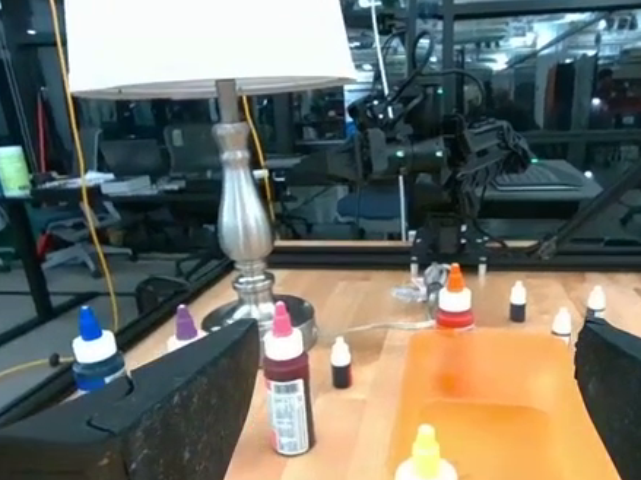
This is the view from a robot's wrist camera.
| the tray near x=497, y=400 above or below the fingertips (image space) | Below. |
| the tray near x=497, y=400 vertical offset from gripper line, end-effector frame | Down 0.202m. |
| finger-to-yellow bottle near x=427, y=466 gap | 0.116m. |
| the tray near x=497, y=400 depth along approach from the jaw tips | 0.250m. |
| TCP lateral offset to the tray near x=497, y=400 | Right 0.095m. |
